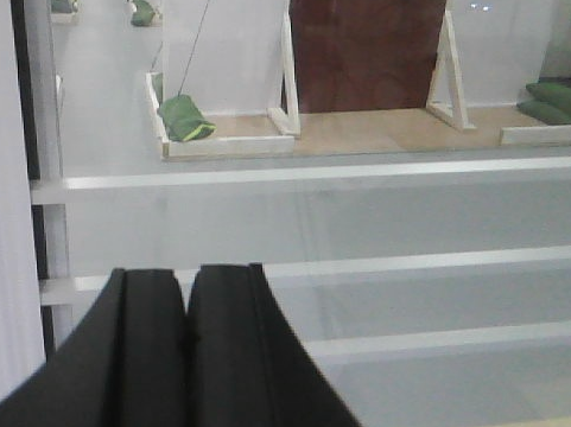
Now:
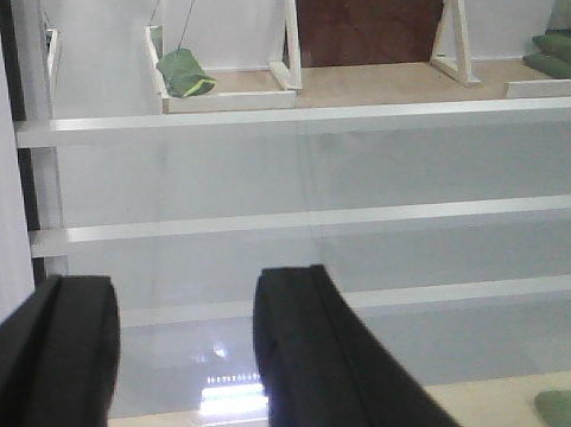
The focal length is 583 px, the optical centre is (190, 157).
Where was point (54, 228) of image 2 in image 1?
[62, 277]
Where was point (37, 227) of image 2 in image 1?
[46, 276]
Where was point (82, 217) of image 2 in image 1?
[88, 267]
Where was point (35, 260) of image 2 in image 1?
[43, 308]
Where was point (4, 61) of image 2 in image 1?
[15, 118]
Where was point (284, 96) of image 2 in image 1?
[282, 141]
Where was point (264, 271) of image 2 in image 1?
moved
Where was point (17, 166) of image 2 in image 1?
[26, 218]
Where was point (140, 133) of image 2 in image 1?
[145, 185]
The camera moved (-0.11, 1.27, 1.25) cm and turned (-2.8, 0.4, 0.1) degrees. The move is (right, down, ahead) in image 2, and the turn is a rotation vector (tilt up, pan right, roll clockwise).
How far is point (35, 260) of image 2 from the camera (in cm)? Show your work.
In image 1: (43, 308)
Lens distortion: small
Corrected for the turn = (43, 308) rotated by (2.8, -0.4, -0.1) degrees = (41, 278)
Disparity in y = 278 - 260 = 18 px
Pixels from centre = 278 - 157 = 121 px
Depth = (focal length * move down - pixels from centre * move ahead) / disparity = (583 * 1.27 - 121 * 1.25) / 18 = (740.41 - 151.25) / 18 = 589.16 / 18 = 32.7 cm
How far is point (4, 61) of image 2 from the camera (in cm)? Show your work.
In image 1: (15, 118)
Lens distortion: small
Corrected for the turn = (15, 118) rotated by (2.8, -0.4, -0.1) degrees = (10, 89)
Disparity in y = 89 - 61 = 28 px
Pixels from centre = 89 - 157 = -68 px
Depth = (focal length * move down - pixels from centre * move ahead) / disparity = (583 * 1.27 - (-68) * 1.25) / 28 = (740.41 - (-85)) / 28 = 825.41 / 28 = 29.5 cm
